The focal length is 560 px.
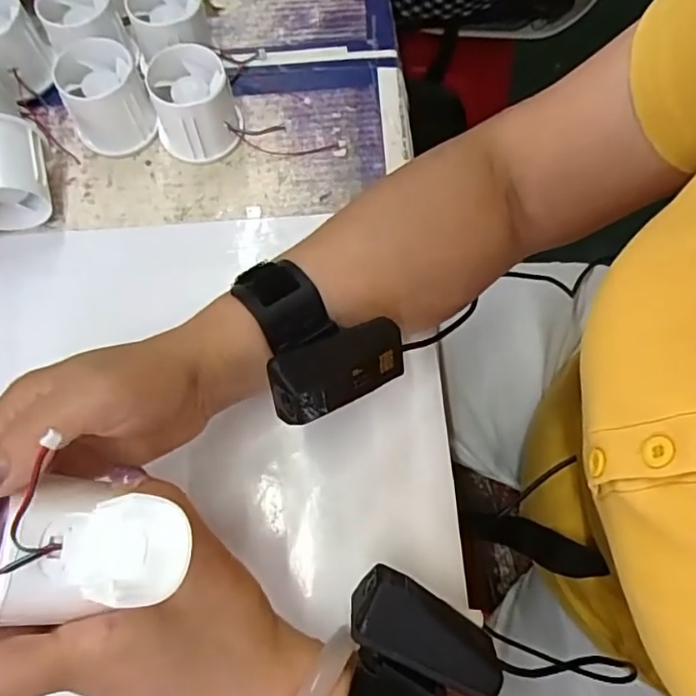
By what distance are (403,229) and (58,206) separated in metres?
0.244

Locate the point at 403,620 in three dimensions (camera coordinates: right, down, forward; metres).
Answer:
(0.023, 0.117, 0.236)

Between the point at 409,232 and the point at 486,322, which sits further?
the point at 486,322

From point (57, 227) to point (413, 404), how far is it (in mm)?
267

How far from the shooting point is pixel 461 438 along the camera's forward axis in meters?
0.507

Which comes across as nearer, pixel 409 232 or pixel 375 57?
pixel 409 232

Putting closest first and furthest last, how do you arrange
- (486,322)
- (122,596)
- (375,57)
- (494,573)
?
(122,596), (375,57), (486,322), (494,573)

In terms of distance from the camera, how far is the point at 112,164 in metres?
0.395

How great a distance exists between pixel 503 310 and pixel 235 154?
9.56 inches

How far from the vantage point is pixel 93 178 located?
1.285ft

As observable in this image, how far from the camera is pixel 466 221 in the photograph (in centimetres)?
30.7

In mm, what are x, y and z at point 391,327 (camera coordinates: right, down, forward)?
(21, -10, 288)

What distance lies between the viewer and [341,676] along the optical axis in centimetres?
23.6

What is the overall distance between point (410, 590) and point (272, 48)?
1.300 feet

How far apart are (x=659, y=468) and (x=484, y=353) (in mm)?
263

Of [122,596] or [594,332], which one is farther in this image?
[594,332]

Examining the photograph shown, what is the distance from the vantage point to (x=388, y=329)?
28.7cm

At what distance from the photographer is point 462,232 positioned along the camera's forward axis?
30.8 cm

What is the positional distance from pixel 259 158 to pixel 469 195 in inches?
6.49

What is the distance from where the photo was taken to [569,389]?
0.426 m

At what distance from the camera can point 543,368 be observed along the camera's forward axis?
19.04 inches

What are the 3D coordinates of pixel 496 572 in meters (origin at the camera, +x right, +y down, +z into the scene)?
(0.146, 0.225, 0.554)

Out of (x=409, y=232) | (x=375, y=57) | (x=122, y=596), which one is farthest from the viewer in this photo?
(x=375, y=57)
